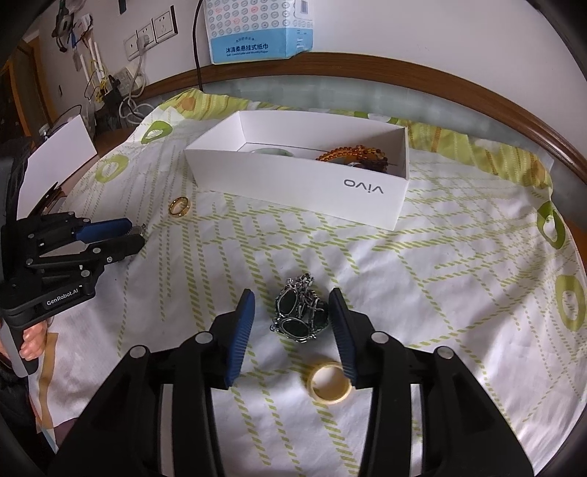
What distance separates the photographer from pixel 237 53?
0.808 ft

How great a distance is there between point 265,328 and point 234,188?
123 mm

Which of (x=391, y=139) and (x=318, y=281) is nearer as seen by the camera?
(x=318, y=281)

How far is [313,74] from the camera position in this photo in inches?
10.75

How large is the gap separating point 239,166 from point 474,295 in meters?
0.20

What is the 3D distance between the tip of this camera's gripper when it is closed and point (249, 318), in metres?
0.03

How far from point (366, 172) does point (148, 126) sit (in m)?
0.40

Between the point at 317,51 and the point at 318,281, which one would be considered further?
the point at 317,51

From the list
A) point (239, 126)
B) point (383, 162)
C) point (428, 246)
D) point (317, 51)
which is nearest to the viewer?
point (428, 246)

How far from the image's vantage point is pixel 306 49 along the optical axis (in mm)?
255

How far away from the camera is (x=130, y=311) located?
0.13 m

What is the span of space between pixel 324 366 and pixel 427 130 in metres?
0.31

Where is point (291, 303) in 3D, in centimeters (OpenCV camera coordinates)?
(0.0, 3.3, 11.4)

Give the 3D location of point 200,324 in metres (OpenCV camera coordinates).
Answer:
(-0.055, 0.050, 0.120)

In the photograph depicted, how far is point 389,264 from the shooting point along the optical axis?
0.14 metres

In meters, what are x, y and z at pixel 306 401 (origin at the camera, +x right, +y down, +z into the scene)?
(0.007, 0.079, 0.090)

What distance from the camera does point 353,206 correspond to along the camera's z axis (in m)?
0.15

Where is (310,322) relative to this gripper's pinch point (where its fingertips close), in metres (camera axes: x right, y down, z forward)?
(0.008, 0.005, -0.020)

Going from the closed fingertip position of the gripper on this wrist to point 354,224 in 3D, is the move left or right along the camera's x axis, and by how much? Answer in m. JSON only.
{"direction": "right", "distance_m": 0.044}

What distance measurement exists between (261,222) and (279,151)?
0.09 meters

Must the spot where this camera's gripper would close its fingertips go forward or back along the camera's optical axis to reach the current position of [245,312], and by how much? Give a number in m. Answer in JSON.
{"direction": "back", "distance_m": 0.029}

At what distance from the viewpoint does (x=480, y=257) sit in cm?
12.9

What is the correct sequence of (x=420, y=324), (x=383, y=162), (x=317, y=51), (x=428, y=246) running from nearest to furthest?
(x=420, y=324)
(x=428, y=246)
(x=383, y=162)
(x=317, y=51)

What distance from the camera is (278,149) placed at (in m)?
0.22

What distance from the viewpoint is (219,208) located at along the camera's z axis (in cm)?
18.6

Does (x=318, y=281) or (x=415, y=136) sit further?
(x=415, y=136)

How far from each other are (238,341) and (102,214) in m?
0.26
